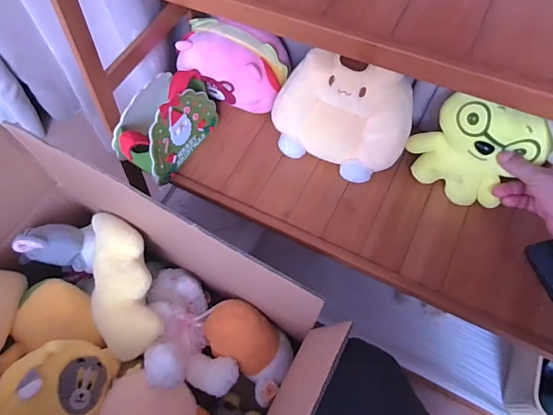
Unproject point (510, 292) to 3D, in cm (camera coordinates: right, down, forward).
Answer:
(32.2, 11.7, 56.6)

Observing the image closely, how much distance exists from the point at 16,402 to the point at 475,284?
691 millimetres

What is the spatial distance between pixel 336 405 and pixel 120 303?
0.400 meters

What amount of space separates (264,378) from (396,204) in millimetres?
404

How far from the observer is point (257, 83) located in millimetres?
609

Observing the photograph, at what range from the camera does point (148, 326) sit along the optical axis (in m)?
0.668

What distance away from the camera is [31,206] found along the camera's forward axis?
2.417 feet

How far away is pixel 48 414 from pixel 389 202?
2.057 feet

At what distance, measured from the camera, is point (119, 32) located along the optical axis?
59.0 centimetres

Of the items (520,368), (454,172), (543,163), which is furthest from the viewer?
(520,368)

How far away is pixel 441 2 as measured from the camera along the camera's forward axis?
337mm

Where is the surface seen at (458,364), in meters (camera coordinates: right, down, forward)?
(0.375, 0.326, 0.840)

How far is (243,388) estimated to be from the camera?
82.2cm

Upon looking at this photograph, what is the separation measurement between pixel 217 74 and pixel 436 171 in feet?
1.230

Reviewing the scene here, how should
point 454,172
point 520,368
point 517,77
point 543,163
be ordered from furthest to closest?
1. point 520,368
2. point 454,172
3. point 543,163
4. point 517,77

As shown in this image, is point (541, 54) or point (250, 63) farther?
point (250, 63)

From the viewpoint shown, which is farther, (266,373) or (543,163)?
(266,373)

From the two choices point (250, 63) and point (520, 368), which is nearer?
point (250, 63)

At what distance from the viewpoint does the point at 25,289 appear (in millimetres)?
714

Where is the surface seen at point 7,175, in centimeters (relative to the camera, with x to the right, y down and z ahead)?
(-48.9, -5.9, 66.8)

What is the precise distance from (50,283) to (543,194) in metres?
0.818

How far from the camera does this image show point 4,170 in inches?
25.95

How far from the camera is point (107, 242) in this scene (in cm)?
71.2
